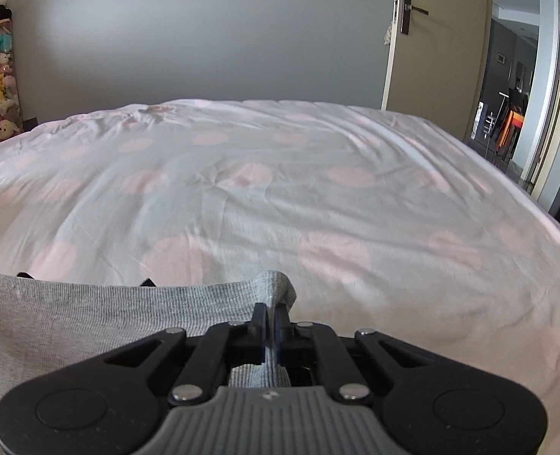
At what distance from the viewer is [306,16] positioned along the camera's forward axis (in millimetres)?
1191

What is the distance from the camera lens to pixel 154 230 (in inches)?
11.07

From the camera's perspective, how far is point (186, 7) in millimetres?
1114

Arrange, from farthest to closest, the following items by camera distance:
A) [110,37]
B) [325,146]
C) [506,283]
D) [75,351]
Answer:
[110,37], [325,146], [506,283], [75,351]

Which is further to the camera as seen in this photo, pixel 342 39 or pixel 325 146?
pixel 342 39

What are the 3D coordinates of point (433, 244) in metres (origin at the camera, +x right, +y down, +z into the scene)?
(0.171, 0.017, 0.285)

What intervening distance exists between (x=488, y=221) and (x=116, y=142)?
0.687 metres

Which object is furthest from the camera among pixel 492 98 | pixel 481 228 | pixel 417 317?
pixel 492 98

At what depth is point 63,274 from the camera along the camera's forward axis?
221mm

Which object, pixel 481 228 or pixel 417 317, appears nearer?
pixel 417 317

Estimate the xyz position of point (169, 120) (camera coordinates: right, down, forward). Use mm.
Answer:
(-261, -258, 610)

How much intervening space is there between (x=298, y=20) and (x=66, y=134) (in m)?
1.235

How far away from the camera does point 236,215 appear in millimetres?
307

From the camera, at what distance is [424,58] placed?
1.219 m

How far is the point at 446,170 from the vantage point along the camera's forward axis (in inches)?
18.29

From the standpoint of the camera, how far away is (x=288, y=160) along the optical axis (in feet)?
1.413

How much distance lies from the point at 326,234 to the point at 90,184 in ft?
1.141

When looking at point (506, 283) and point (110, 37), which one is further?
point (110, 37)

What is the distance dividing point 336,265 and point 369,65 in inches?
58.60

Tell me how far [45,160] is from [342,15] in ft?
4.863

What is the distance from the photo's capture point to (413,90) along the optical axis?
1.333 m

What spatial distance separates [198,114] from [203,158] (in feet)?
0.970

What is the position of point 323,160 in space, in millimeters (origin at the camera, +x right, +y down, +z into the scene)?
(68, -105, 436)
